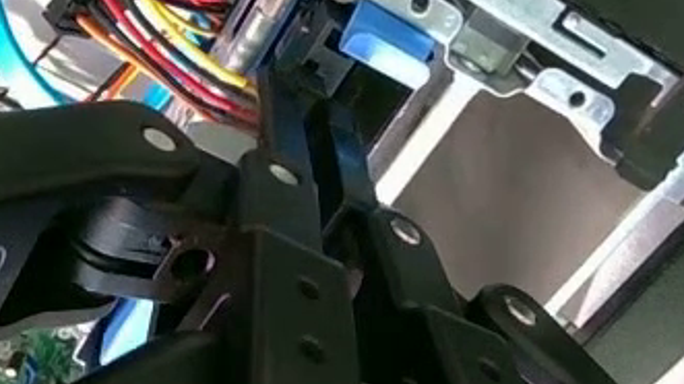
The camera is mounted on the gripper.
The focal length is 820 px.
Let me know the length of the smooth blue plastic latch.
[A] 31 millimeters
[B] 62 millimeters
[C] 15 millimeters
[D] 125 millimeters
[C]
